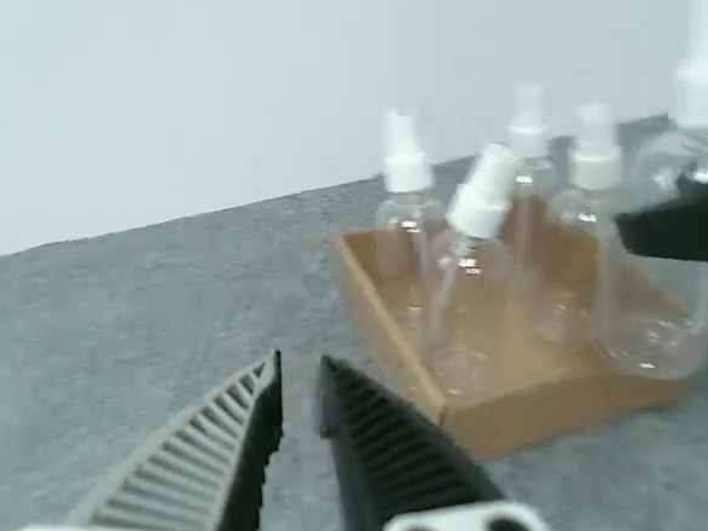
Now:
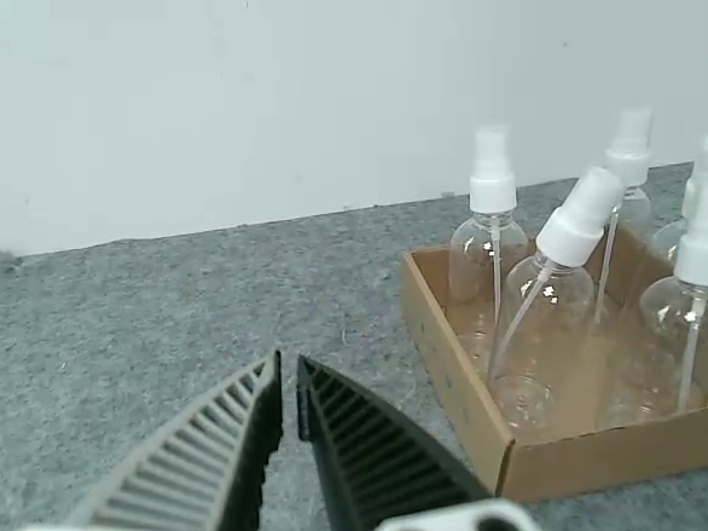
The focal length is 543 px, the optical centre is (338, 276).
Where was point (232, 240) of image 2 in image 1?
[166, 238]
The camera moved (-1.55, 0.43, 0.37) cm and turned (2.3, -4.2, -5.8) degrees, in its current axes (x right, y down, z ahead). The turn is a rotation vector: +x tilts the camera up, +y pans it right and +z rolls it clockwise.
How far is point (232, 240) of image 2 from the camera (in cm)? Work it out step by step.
Match in image 1: (166, 238)
Lens distortion: small
Without the rotation = (166, 238) rotated by (-2.3, 4.2, 5.8) degrees = (213, 246)
Shift in x = 213 - 232 = -19 px
Pixels from centre = 213 - 338 = -125 px
Depth = (focal length * move right - pixels from centre * move ahead) / shift = (543 * (-1.55) - (-125) * 0.37) / (-19) = (-841.65 - (-46.25)) / (-19) = -795.4 / (-19) = 41.9 cm
